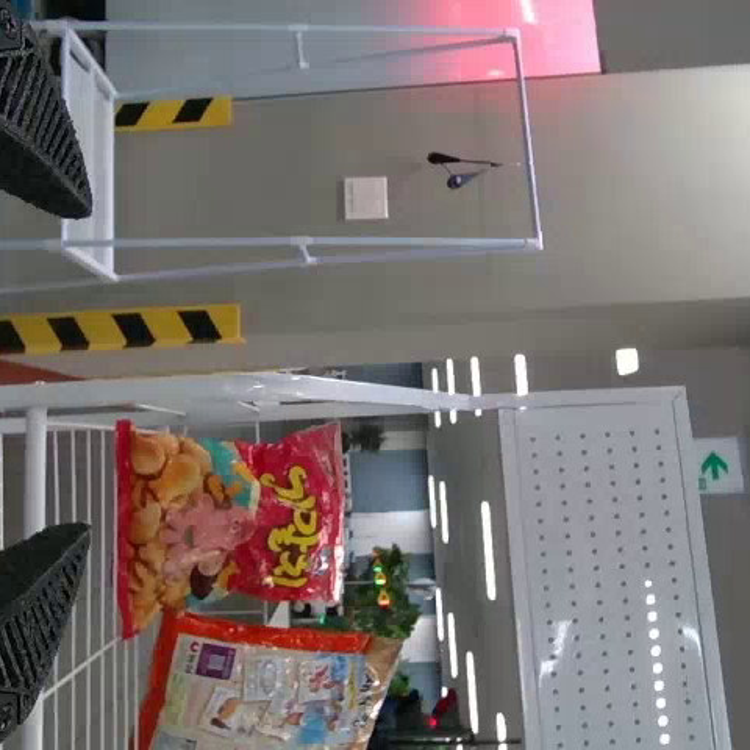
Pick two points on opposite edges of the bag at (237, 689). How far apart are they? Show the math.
Actual size ≈ 20.8 cm
Endpoints: (148, 679), (379, 705)
Apparent size = √((379 − 148)² + (705 − 679)²) = 232 px
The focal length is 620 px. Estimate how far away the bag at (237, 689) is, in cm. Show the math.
Depth = focal length × actual size / apparent size = 620 × 20.8 / 232 = 55.6 cm
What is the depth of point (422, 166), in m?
1.714
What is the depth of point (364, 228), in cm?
170.0
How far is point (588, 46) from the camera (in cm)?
177.7
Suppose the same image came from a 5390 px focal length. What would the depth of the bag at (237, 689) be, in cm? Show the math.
Depth = focal length × actual size / apparent size = 5390 × 20.8 / 232 = 483.2 cm
